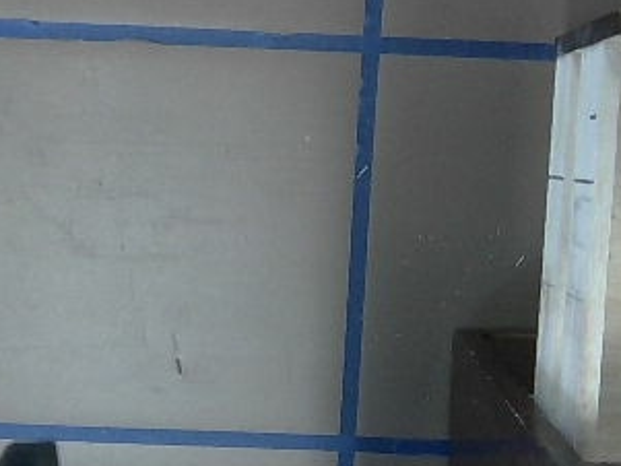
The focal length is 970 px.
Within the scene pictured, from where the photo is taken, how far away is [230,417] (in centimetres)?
57.5

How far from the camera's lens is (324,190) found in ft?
1.824

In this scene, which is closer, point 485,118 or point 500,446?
point 500,446

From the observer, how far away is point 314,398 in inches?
22.63

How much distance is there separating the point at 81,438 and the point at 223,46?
24.6cm

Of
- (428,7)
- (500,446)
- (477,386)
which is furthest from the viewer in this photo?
(428,7)

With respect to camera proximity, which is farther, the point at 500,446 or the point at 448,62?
the point at 448,62

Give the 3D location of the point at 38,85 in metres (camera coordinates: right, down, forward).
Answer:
(-0.154, -0.084, 0.540)

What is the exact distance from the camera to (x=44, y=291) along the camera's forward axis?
0.559 metres

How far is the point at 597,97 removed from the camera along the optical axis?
1.275 ft

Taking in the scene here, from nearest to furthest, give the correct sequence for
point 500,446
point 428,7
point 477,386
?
point 500,446
point 477,386
point 428,7

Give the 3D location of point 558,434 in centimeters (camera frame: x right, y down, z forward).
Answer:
(10.3, 8.4, 40.7)

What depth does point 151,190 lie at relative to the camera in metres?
0.552

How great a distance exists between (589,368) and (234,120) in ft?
0.816

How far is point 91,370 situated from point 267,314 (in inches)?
4.28

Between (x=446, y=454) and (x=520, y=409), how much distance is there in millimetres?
152

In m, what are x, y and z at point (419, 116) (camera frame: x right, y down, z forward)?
(0.062, -0.067, 0.551)

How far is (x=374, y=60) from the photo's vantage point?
0.546 meters

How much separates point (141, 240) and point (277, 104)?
111mm

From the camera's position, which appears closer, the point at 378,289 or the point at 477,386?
the point at 477,386

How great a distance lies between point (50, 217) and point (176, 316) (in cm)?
9.3

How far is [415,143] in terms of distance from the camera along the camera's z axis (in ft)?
1.817

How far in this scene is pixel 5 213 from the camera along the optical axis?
0.551 meters
